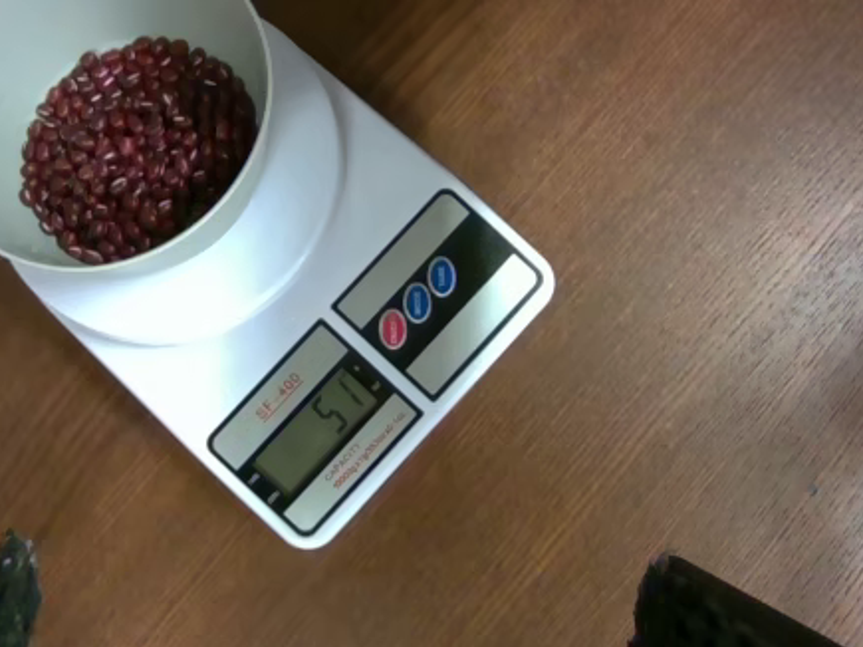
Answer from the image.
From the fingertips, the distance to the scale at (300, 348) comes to 7 in.
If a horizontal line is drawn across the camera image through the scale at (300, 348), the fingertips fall below it.
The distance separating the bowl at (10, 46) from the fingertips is 9 in.
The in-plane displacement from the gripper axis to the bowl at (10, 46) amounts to 5 in to the left and 3 in up.
